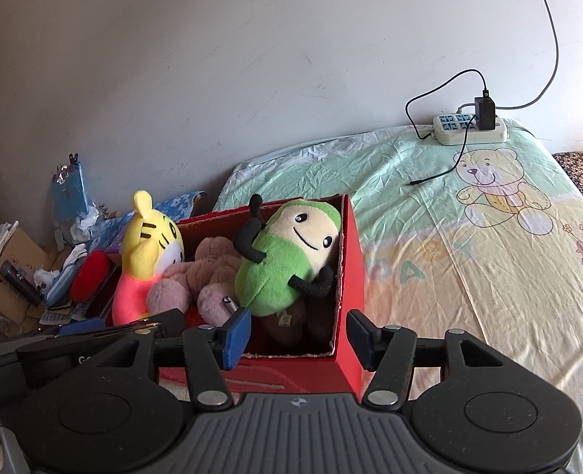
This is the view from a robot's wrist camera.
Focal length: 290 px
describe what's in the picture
A black gripper is in front of a red box of plush toys on a surface covered with a bear-print sheet, with a power strip near the wall and assorted clutter on the left.
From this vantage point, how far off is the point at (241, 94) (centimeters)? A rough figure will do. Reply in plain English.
The camera sees the point at (241, 94) at a depth of 62cm.
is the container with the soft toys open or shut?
It's open, with the toys inside exposed.
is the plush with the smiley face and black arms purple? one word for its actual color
Green
